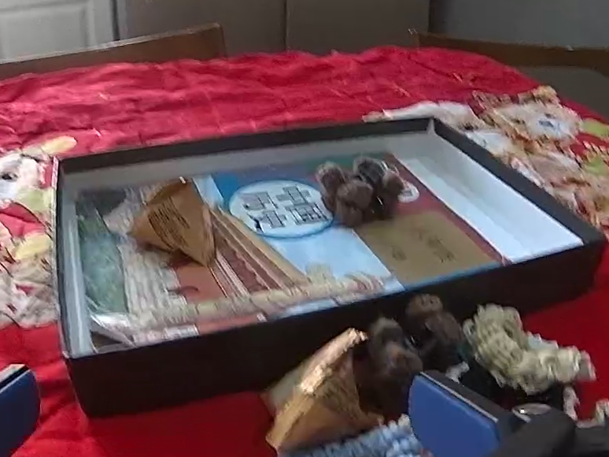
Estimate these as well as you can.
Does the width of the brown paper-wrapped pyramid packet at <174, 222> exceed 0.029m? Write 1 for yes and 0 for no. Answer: 1
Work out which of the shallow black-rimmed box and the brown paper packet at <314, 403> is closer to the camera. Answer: The brown paper packet
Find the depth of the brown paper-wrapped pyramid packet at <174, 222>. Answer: About 0.351m
